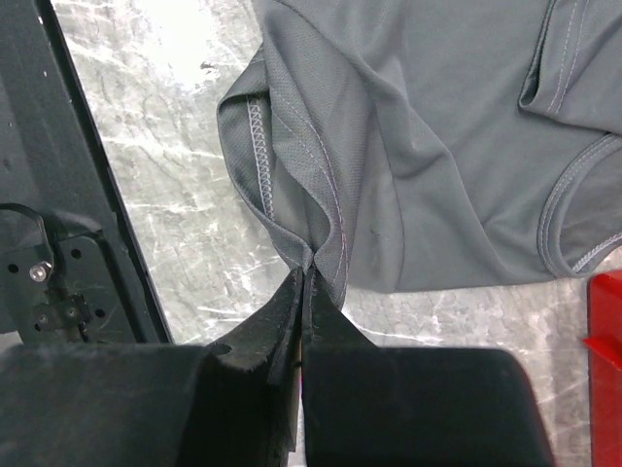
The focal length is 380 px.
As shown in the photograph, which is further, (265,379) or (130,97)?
(130,97)

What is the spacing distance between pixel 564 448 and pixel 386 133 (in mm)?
277

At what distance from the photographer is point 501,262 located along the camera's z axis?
0.25m

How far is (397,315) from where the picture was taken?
256 millimetres

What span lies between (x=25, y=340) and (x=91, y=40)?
189 mm

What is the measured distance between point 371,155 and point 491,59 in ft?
0.30

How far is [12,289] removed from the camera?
9.23 inches

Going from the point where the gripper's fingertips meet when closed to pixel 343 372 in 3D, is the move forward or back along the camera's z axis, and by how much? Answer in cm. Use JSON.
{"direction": "back", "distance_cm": 11.7}

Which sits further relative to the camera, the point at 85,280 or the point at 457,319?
the point at 457,319

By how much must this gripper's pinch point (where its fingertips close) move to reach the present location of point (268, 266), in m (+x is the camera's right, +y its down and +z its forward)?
(-0.026, 0.004, 0.095)

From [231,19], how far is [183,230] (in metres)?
0.12

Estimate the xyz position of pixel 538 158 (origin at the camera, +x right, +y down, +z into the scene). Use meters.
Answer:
(0.136, -0.045, 0.233)

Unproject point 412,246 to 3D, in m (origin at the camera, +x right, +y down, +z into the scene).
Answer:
(0.060, 0.010, 0.244)

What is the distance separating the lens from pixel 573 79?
217 millimetres

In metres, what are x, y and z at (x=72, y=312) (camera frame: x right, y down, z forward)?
(-0.156, 0.051, 0.239)

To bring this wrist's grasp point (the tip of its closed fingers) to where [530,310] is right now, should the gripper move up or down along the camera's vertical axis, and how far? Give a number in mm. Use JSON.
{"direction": "down", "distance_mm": 36}

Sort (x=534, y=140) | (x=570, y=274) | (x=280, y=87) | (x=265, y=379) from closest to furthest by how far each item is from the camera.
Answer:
1. (x=265, y=379)
2. (x=280, y=87)
3. (x=534, y=140)
4. (x=570, y=274)

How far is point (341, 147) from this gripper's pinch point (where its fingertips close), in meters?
0.07

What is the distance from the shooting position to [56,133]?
21.9 centimetres

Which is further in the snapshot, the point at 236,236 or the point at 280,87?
the point at 236,236

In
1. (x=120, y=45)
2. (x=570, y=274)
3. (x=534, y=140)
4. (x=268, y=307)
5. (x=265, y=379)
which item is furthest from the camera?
(x=570, y=274)

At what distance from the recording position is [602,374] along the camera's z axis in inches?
9.94

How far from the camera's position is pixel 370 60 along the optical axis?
7.52 inches

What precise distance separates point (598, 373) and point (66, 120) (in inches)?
14.76

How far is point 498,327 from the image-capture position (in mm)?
261

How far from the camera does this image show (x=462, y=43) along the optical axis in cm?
21.6
